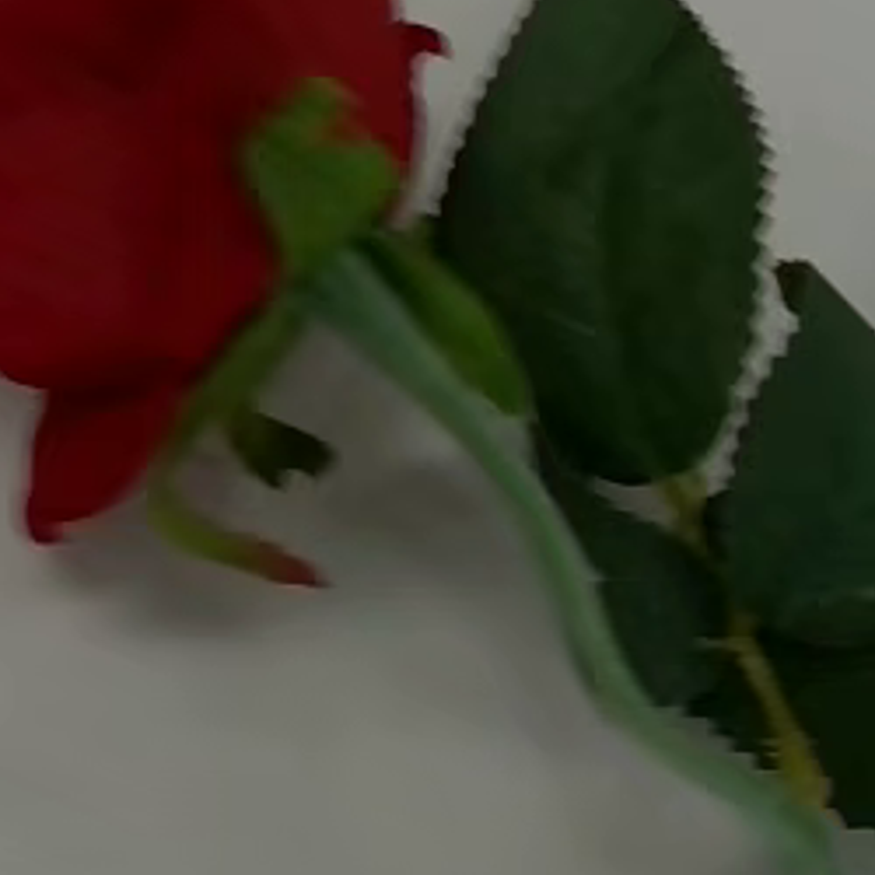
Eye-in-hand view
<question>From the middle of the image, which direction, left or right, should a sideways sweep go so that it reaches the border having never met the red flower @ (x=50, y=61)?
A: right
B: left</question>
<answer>A</answer>
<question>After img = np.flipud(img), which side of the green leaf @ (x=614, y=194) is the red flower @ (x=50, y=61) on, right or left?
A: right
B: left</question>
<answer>B</answer>
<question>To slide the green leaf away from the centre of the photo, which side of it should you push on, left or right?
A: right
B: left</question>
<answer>B</answer>
